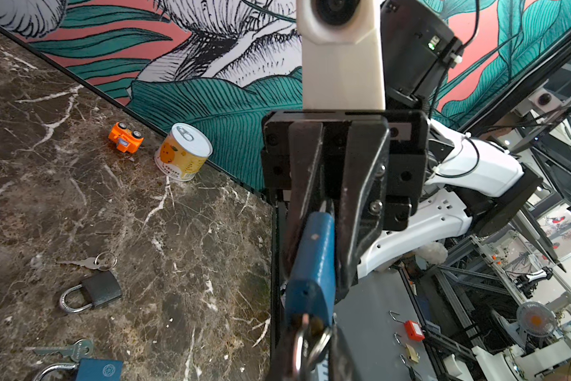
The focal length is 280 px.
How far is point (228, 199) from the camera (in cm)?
56.3
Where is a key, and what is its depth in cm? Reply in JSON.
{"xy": [80, 349], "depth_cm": 26.4}
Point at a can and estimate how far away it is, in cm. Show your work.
Pixel: (182, 151)
Edges: (166, 175), (199, 130)
Size in the image = sqrt((199 - 166)**2 + (175 - 130)**2) = 56 px
True size ~ 9.5 cm
Distance = focal length * true size / size in the image = 280 * 9.5 / 56 = 47.5 cm
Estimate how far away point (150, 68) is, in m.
0.559
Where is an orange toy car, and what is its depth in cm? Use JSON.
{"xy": [125, 142], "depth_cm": 44.0}
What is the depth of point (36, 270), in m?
0.279
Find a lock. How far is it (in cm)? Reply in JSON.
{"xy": [311, 264], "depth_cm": 8.8}
